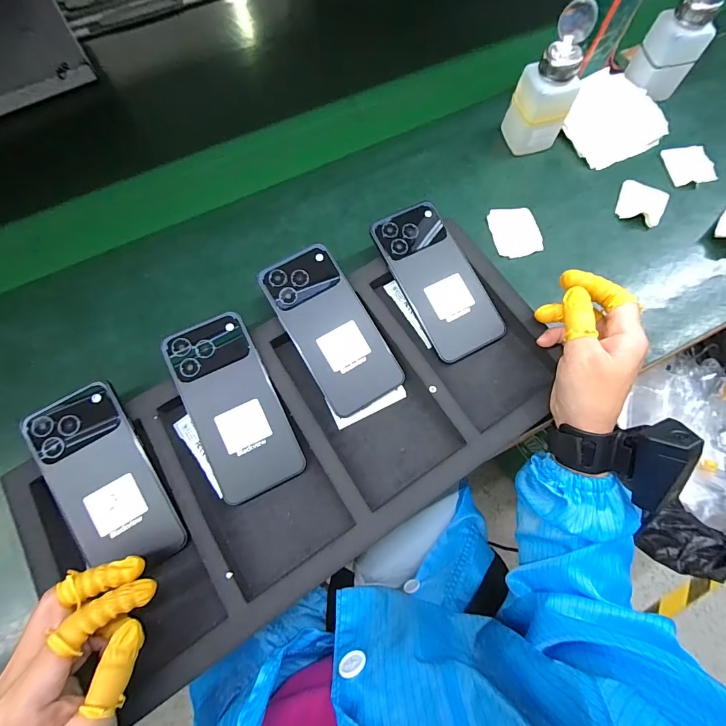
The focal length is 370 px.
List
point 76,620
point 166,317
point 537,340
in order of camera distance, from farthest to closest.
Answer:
1. point 166,317
2. point 537,340
3. point 76,620

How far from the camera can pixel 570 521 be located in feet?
0.981

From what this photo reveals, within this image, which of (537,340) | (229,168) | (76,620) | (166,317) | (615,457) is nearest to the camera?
(76,620)

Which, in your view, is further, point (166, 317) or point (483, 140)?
point (483, 140)

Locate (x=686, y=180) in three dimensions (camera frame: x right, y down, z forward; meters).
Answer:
(0.386, -0.218, 0.439)

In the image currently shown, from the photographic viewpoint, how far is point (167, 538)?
30.5cm

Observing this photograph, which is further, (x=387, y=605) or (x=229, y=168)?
(x=229, y=168)

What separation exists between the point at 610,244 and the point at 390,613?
44.9 centimetres

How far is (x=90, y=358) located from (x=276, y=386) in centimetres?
20.4

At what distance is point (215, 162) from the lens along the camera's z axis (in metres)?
0.444

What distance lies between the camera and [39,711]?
0.696ft

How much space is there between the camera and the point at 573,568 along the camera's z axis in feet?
1.015

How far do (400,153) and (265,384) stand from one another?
1.101 ft

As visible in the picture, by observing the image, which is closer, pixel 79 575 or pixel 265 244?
pixel 79 575

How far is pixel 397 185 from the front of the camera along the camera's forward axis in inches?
17.48

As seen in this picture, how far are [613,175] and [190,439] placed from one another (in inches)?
22.24

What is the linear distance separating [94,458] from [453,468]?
0.999ft

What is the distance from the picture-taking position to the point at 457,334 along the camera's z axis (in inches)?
14.33

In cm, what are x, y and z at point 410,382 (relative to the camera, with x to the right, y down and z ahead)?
(4.6, 1.9, 35.7)

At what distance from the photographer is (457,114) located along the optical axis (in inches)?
18.98

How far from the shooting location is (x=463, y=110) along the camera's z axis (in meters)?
0.486

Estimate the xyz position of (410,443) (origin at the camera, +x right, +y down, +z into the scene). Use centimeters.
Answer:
(4.4, 7.5, 34.2)

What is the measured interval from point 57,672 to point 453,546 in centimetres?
40.5
